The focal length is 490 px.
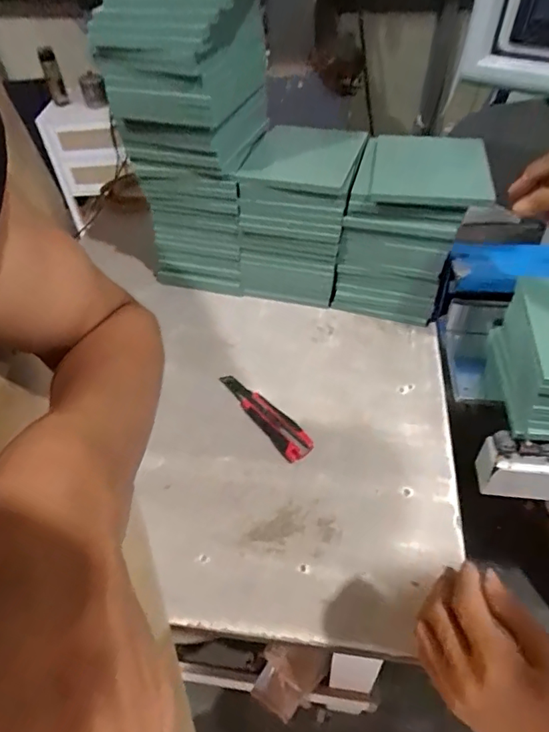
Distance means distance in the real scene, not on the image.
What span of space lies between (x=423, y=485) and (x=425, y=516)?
4.0 cm

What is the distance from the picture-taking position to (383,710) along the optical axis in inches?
50.06

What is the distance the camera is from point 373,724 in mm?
1232

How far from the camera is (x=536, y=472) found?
61.4 cm

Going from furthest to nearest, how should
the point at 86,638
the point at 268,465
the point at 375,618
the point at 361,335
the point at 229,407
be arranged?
the point at 361,335
the point at 229,407
the point at 268,465
the point at 375,618
the point at 86,638

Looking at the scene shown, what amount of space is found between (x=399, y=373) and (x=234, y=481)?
294 millimetres

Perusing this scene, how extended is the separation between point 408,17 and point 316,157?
1.378 m

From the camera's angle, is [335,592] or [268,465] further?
[268,465]

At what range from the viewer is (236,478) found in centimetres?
61.1

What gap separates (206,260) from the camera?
32.72 inches

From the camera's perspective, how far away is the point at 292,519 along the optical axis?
573 millimetres

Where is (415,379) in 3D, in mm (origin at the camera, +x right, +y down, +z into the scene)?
(205, 20, 714)

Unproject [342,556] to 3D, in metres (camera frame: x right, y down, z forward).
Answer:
(0.075, 0.210, 0.542)

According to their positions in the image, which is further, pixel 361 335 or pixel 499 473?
pixel 361 335

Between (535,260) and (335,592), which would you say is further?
(535,260)

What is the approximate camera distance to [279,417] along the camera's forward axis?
2.166ft

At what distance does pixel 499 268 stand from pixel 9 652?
0.701 m

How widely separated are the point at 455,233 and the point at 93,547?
0.627 m

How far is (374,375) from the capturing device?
0.725 m

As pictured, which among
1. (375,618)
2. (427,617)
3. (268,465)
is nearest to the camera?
(427,617)

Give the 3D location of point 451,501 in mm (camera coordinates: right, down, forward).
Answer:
(210, 160, 579)

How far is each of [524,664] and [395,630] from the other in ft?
0.675

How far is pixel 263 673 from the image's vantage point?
912mm
